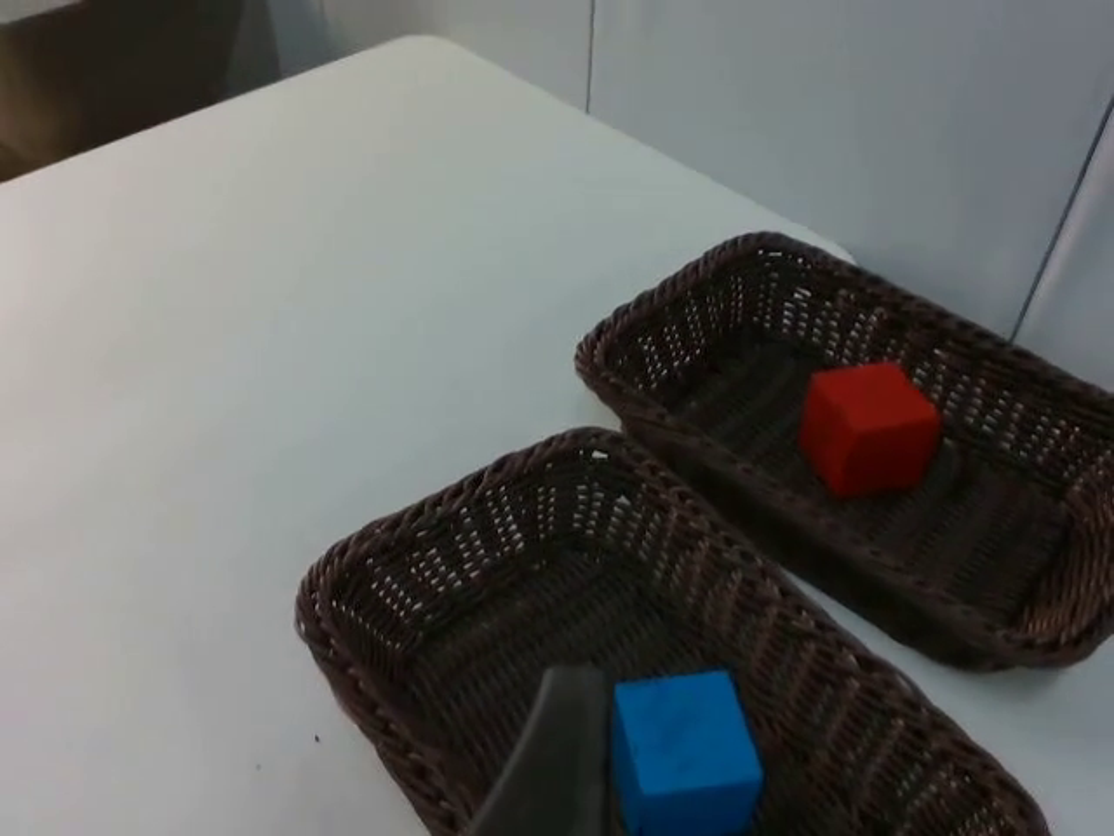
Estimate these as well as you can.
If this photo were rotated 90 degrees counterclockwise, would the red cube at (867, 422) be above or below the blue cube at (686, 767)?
above
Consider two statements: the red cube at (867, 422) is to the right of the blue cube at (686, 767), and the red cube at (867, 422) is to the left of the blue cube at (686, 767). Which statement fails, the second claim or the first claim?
the second claim
